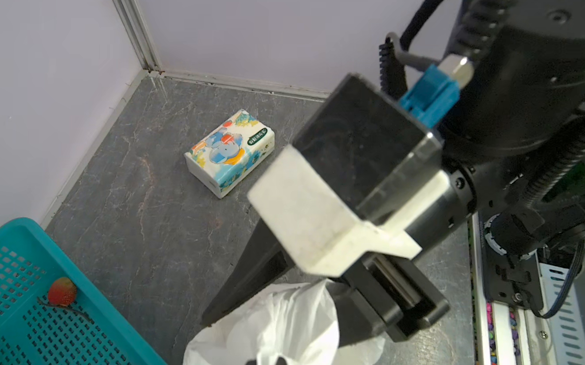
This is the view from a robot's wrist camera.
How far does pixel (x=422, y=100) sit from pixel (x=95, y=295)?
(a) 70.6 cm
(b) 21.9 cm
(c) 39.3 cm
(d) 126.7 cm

c

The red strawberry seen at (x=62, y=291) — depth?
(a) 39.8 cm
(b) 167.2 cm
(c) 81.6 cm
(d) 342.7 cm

a

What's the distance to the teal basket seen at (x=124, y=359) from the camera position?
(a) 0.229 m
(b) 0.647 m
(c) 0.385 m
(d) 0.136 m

c

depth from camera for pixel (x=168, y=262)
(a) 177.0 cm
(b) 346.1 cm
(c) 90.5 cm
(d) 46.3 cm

d

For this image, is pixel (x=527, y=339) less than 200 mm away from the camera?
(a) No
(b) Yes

a

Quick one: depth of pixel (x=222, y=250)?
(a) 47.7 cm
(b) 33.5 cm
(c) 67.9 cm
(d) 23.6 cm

a

